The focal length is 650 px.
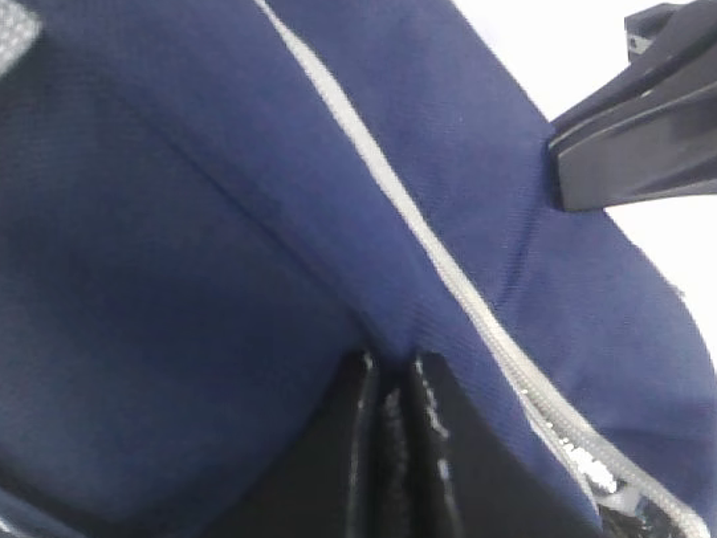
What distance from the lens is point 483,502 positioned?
0.258 feet

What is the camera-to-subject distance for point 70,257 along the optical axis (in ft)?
0.369

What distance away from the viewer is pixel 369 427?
9.9 cm

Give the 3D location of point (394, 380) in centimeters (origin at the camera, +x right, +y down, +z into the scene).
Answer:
(0.6, 1.9, 11.4)

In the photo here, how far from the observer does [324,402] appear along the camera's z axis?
108 mm

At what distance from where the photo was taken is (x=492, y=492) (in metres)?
0.081

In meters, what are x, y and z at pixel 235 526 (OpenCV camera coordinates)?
(-0.014, 0.028, 0.075)

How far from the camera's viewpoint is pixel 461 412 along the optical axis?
4.00 inches

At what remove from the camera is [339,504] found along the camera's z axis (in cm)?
8.1

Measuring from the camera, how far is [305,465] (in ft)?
0.289

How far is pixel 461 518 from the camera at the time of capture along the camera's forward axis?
0.077 m
